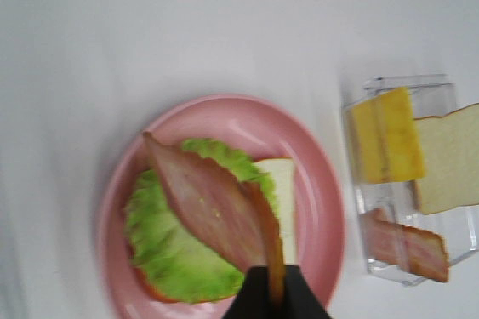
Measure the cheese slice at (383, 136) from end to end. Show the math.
Actual span ≈ 7.8 cm
Edge pixels: (376, 97), (393, 181)
Span in the image = √((393 - 376)² + (181 - 97)²) = 86 px
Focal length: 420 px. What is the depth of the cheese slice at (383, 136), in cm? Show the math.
Depth = focal length × actual span / span in the image = 420 × 7.8 / 86 = 38.1 cm
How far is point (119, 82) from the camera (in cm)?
29.9
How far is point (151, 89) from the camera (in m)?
0.31
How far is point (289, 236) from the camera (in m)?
0.35
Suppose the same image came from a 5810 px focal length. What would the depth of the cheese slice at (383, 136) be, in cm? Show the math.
Depth = focal length × actual span / span in the image = 5810 × 7.8 / 86 = 527.0 cm
